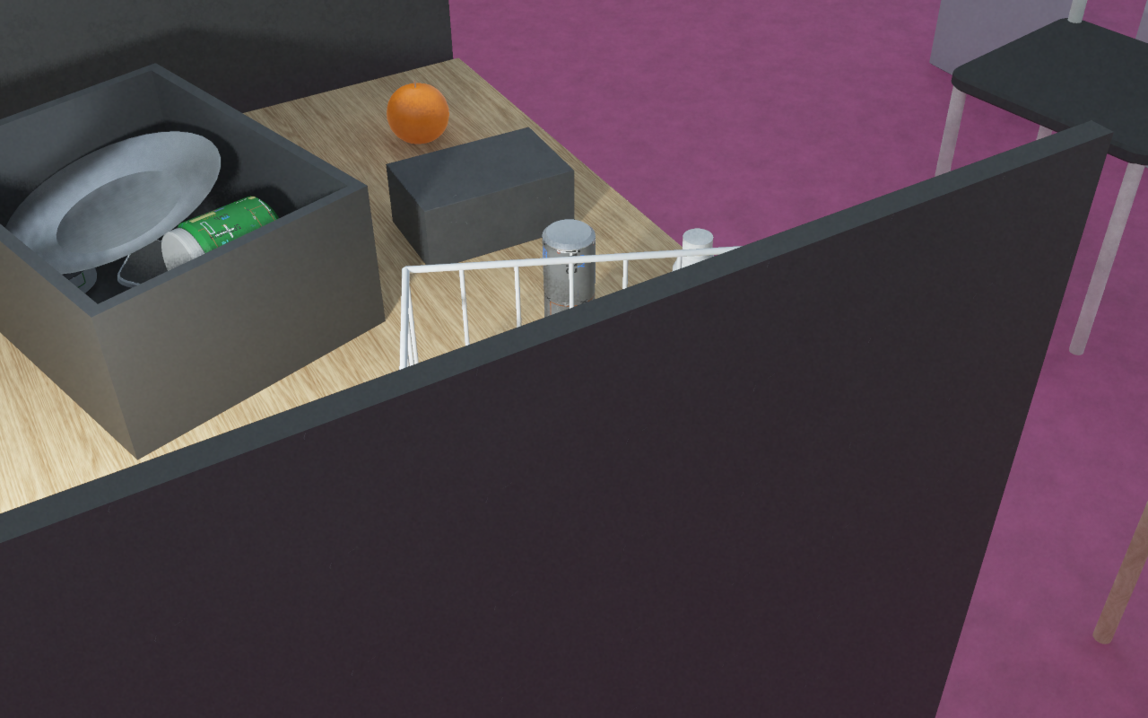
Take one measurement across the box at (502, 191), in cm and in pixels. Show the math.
True size ≈ 22.2 cm
Edge pixels: (392, 220), (573, 173)
Size in pixels = √((573 − 392)² + (220 − 173)²) = 187 px
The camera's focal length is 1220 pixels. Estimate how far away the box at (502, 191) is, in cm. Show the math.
Depth = focal length × true size / size in pixels = 1220 × 22.2 / 187 = 144.8 cm
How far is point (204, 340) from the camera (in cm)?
115.0
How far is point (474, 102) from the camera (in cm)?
171.0
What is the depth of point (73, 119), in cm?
137.3
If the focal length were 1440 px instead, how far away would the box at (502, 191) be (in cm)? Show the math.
Depth = focal length × true size / size in pixels = 1440 × 22.2 / 187 = 171.0 cm
